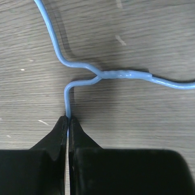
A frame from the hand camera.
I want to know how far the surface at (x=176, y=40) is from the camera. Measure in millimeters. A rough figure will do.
In camera coordinates, the surface at (x=176, y=40) has a depth of 110mm.
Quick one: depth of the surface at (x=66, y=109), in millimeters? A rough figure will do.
The camera is separated from the surface at (x=66, y=109) by 141mm.
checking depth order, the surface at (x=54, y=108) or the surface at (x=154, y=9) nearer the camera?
Of the two, the surface at (x=54, y=108) and the surface at (x=154, y=9), the one nearest the camera is the surface at (x=154, y=9).
